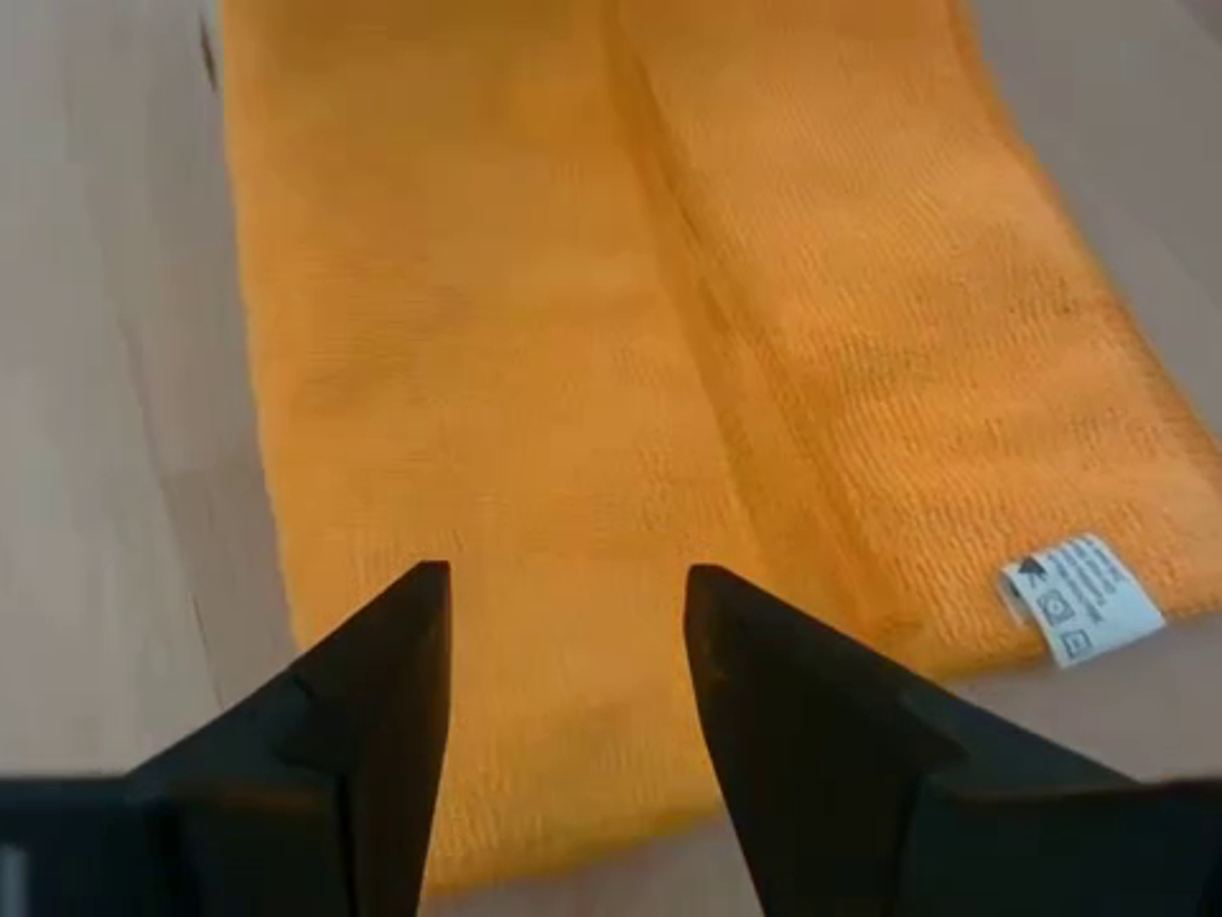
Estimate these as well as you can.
viewer distance to the white label (millimetres)	163
the white label measured width (millimetres)	23
